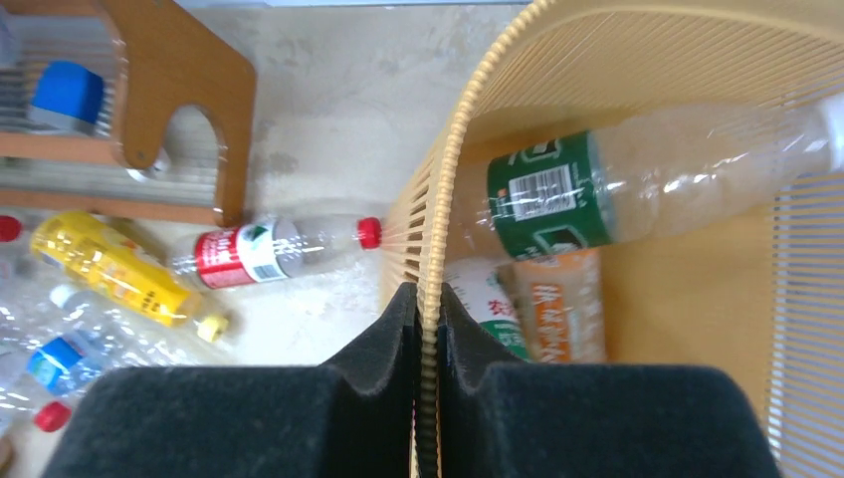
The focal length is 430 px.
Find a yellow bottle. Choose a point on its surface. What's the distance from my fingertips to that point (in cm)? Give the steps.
Where the fingertips would meet: pixel (425, 290), depth ~ 15.0 cm
Yellow bottle: pixel (78, 244), depth ~ 45.3 cm
Ahead = object depth - fingertip depth = 45.3 - 15.0 = 30.3 cm
Right of the fingertips ~ -37.4 cm
Down from the fingertips ~ -1.6 cm
Distance = sqrt(ahead**2 + right**2 + down**2) = sqrt(30.3**2 + (-37.4)**2 + (-1.6)**2) = 48.2 cm
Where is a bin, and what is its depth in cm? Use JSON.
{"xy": [725, 294], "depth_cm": 27.7}
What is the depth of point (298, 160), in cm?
49.1
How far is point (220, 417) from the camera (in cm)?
3.2
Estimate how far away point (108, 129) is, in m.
0.356
